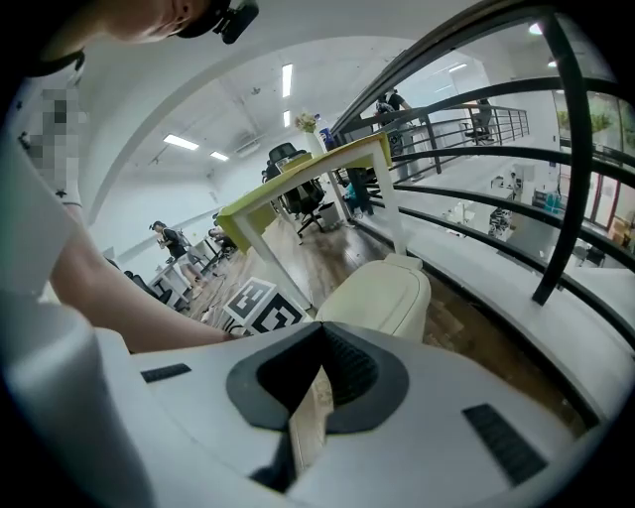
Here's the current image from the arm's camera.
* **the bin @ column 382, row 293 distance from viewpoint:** 34.3 centimetres
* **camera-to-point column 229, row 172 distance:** 506.5 centimetres
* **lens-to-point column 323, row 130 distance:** 68.0 centimetres
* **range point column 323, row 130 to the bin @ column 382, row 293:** 83.2 centimetres
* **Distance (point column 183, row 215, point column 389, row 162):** 546.6 centimetres
